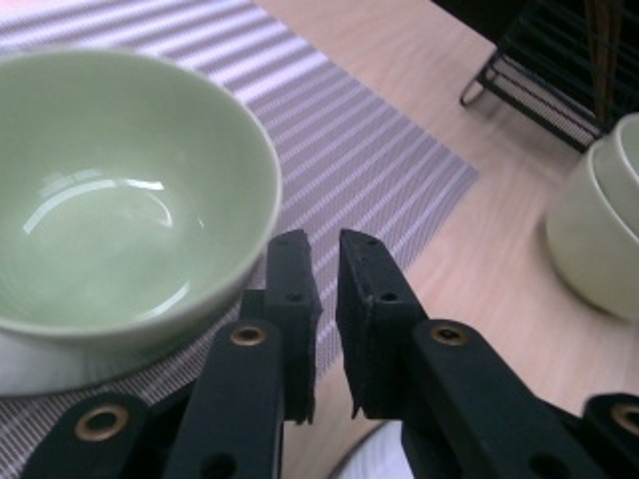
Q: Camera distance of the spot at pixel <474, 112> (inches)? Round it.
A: 15 inches
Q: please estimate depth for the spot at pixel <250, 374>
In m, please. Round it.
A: 0.06 metres
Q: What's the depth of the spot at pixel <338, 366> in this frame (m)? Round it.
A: 0.21 metres
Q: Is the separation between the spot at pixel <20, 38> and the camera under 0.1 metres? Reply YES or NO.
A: NO
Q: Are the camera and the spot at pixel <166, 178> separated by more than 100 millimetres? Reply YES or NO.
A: YES
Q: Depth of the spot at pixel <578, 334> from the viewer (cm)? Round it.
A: 28 centimetres
